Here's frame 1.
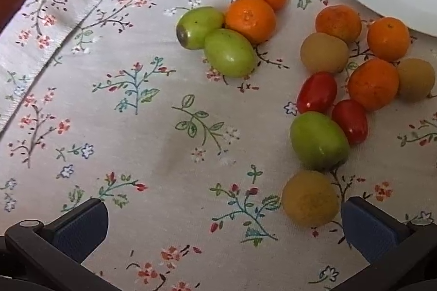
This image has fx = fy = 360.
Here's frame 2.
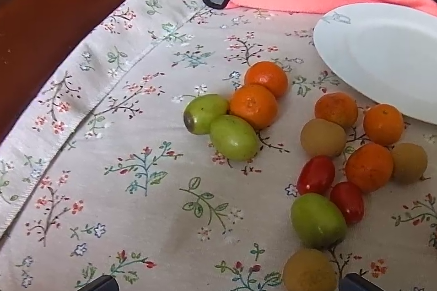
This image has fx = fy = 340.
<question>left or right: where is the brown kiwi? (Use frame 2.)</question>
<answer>right</answer>
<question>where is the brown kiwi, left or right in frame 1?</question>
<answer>right</answer>
